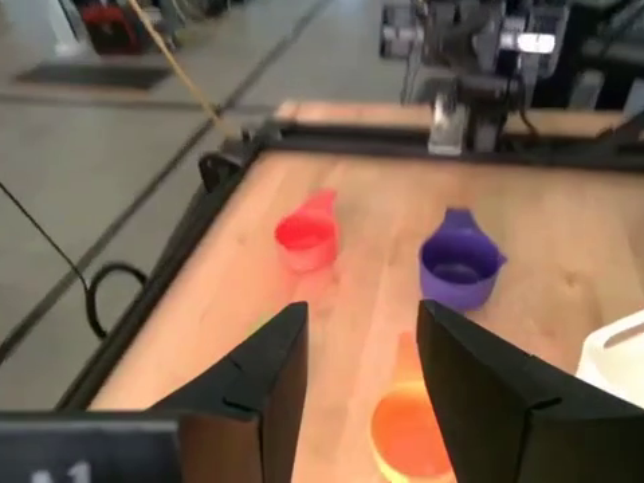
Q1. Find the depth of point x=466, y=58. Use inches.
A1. Around 16.1 inches.

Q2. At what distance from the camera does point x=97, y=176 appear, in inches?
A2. 98.2 inches, roughly.

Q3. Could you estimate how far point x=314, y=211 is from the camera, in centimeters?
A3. Roughly 54.6 centimeters from the viewpoint.

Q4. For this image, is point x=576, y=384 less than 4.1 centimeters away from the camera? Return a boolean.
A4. false

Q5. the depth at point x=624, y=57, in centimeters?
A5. It's 74.5 centimeters away.

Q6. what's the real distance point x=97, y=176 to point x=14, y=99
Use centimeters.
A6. roughly 168.2 centimeters

